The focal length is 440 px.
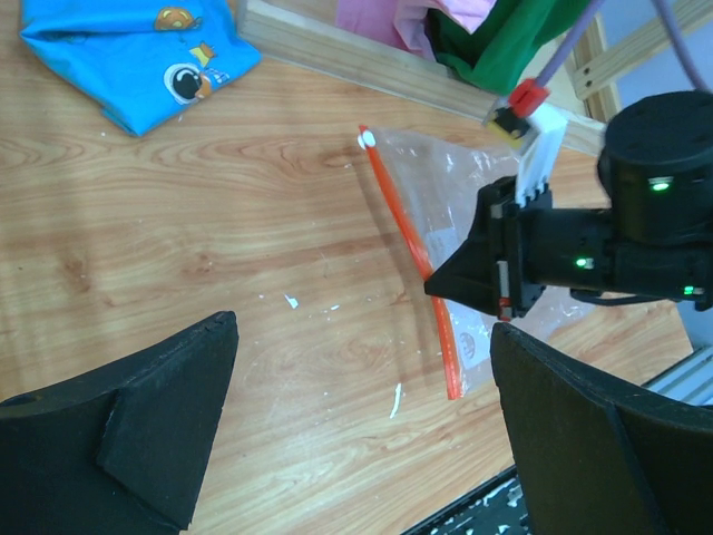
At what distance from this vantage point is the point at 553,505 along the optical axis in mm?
97

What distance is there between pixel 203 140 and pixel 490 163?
35.6cm

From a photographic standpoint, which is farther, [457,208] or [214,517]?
[457,208]

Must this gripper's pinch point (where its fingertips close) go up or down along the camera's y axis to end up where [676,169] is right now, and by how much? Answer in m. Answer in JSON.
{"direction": "up", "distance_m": 0.066}

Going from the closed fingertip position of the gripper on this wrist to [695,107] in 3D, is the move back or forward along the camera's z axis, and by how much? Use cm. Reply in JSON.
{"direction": "forward", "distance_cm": 6.1}

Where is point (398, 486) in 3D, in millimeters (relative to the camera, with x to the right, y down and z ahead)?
(32, 197, 396)

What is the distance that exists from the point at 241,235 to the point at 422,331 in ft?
0.670

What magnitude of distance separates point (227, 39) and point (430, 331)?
1.151 feet

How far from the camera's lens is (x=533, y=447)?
0.355ft

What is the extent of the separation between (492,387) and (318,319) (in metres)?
0.215

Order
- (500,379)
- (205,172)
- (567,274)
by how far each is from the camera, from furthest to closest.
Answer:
(205,172)
(567,274)
(500,379)

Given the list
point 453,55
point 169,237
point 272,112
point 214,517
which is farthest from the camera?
point 453,55

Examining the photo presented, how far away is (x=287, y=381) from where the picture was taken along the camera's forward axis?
373 millimetres

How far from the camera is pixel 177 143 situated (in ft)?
1.240

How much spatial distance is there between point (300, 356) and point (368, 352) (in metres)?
0.068

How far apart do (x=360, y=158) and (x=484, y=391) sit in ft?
0.931

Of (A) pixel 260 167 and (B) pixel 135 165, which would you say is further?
(A) pixel 260 167

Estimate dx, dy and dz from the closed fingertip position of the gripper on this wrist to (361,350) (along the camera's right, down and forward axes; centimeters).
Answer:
(-0.1, 5.6, 26.3)

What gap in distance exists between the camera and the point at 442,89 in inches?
19.98

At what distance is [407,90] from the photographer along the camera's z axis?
1.661 feet

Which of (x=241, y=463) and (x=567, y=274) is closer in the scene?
(x=567, y=274)

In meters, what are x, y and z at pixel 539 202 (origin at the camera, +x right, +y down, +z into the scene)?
(0.128, -0.050, 0.315)

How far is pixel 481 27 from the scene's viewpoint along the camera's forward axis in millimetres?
428

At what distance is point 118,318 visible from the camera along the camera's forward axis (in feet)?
1.067

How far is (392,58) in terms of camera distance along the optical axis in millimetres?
454

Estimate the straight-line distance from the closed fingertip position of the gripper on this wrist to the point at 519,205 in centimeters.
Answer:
18.8

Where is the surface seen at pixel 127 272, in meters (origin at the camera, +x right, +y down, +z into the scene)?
(-0.183, 0.001, 0.335)
